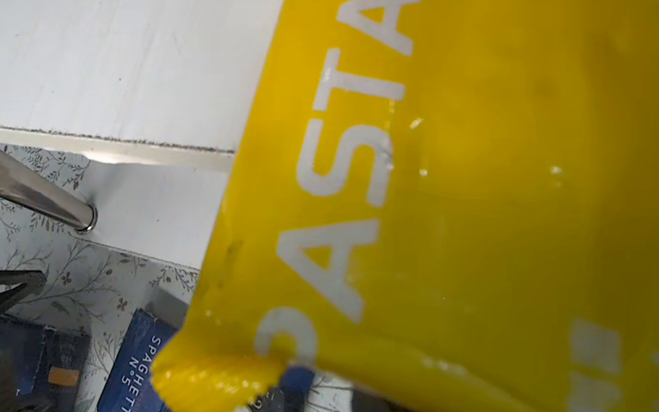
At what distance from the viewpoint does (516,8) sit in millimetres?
97

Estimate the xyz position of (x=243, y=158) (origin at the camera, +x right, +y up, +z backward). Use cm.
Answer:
(-1.8, 0.9, -10.3)

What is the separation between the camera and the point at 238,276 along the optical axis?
93 millimetres

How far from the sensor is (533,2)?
97mm

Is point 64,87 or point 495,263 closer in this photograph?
point 495,263

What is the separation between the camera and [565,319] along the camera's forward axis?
0.085 metres

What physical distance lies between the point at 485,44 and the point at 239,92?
0.065 metres

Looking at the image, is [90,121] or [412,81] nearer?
[412,81]

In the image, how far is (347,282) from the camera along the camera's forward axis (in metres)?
0.088

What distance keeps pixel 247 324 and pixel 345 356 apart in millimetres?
17

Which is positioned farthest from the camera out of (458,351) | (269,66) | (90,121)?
(90,121)

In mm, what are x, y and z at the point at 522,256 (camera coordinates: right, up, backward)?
(27, -6, -87)

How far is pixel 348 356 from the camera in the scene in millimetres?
85

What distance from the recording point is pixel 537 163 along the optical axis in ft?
0.296

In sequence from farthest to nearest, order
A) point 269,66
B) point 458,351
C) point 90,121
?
point 90,121 > point 269,66 > point 458,351

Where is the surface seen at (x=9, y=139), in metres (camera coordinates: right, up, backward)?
(-0.120, 0.021, -0.160)

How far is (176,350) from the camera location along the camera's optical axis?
0.097 metres

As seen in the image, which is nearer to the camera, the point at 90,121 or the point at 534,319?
the point at 534,319

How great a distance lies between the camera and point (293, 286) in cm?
8.9

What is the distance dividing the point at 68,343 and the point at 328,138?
0.464m

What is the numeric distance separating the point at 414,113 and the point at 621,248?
1.30 inches

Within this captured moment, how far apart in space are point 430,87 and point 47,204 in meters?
0.407

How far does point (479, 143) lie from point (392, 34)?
0.082 feet
